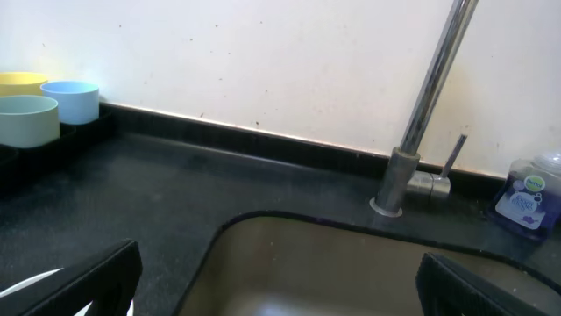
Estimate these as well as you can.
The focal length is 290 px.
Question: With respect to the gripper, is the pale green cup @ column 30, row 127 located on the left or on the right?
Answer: left

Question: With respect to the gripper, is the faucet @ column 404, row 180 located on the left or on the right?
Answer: right

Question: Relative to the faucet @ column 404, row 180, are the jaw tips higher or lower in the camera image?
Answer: lower

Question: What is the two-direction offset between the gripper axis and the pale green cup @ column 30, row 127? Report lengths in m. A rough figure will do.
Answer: left by 0.31 meters, then down by 0.05 meters

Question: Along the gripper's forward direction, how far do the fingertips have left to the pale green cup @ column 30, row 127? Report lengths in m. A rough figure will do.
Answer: 0.25 meters

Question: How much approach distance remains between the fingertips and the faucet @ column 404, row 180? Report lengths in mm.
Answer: 267 millimeters

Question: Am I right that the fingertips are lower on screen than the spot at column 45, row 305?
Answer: no

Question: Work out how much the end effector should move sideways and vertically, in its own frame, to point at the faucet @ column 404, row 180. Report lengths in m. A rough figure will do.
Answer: right by 0.17 meters, then down by 0.13 meters

